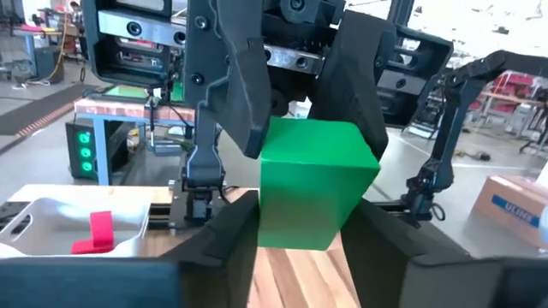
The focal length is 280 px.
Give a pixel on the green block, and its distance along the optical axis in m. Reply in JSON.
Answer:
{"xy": [316, 185], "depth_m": 0.078}

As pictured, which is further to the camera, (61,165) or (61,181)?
(61,165)

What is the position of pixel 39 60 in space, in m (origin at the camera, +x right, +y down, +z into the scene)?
(-3.710, -1.514, 4.313)

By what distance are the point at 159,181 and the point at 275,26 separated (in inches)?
88.09

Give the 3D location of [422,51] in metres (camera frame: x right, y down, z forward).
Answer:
(0.086, -0.062, 0.162)

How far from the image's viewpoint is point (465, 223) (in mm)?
2643

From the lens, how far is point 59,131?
3049mm

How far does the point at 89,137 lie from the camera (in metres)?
2.122

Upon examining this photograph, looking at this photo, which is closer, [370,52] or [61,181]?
[370,52]

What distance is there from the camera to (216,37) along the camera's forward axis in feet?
0.396

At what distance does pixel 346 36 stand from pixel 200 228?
559mm

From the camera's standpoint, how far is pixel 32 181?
6.852 ft

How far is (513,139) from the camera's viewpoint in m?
5.046

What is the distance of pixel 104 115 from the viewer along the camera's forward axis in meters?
1.439

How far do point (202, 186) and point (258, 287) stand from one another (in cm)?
23.1

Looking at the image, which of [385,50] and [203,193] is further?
[203,193]

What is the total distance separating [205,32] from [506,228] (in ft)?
11.497

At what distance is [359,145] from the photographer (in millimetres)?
76
